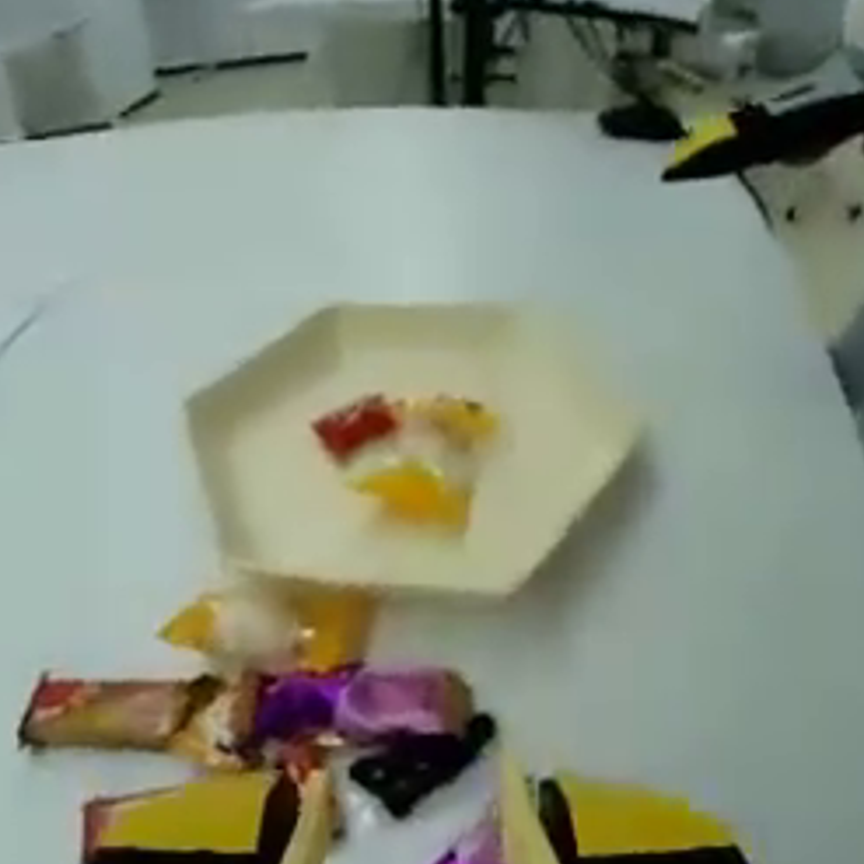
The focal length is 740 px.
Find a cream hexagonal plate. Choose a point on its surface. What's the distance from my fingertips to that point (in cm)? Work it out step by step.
Where the fingertips would meet: at (392, 750), depth ≈ 12.4 cm
Cream hexagonal plate: at (288, 519), depth ≈ 33.6 cm
Forward = object depth - fingertip depth = 33.6 - 12.4 = 21.2 cm
Right of the fingertips ≈ -5.2 cm
Down from the fingertips ≈ -2.6 cm
Total distance = √(forward² + right² + down²) = √(21.2² + (-5.2)² + (-2.6)²) = 22.0 cm
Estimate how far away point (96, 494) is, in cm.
36.7
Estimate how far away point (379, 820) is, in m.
0.234
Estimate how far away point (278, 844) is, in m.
0.088
